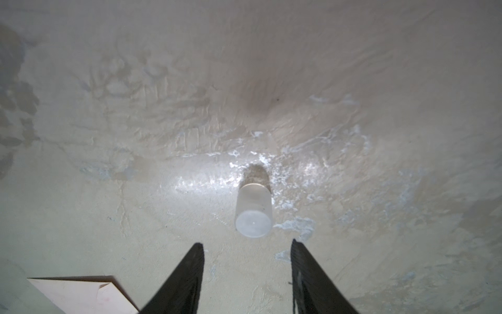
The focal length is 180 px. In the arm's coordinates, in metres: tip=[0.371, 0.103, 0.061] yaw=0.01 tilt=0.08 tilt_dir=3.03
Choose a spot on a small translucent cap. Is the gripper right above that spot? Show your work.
Small translucent cap: pixel (253, 214)
Spot straight below the gripper: (249, 221)
Error right in the image ≈ 0.003 m
Error up in the image ≈ 0.005 m
Image right, in the arm's axes = (cos(yaw), sin(yaw)) = (cos(0.01), sin(0.01)) = (1.000, 0.010)
Image up, in the arm's axes = (-sin(yaw), cos(yaw)) = (-0.010, 1.000)
Move = error right × image right + error up × image up = 0.003 × (1.000, 0.010) + 0.005 × (-0.010, 1.000) = (0.003, 0.005) m
Goal = tip + move = (0.371, 0.103) + (0.003, 0.005) = (0.374, 0.108) m
Length of the move = √(0.003² + 0.005²) = 0.006 m
Lined up (within 0.02 m)? 0.006 < 0.02, so yes
